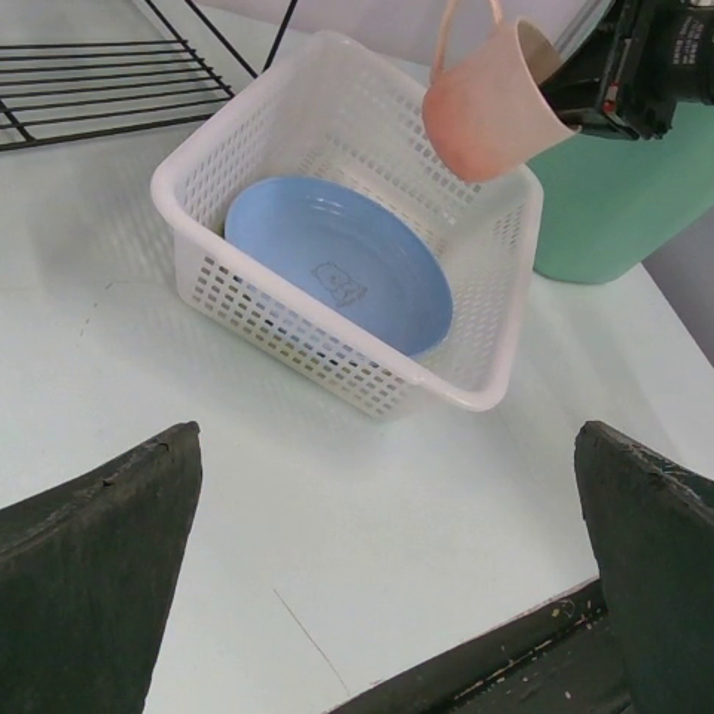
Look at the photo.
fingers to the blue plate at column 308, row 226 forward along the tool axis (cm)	36.0
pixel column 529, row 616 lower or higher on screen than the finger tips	lower
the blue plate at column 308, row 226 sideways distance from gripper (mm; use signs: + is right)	-71
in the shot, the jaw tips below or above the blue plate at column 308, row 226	below
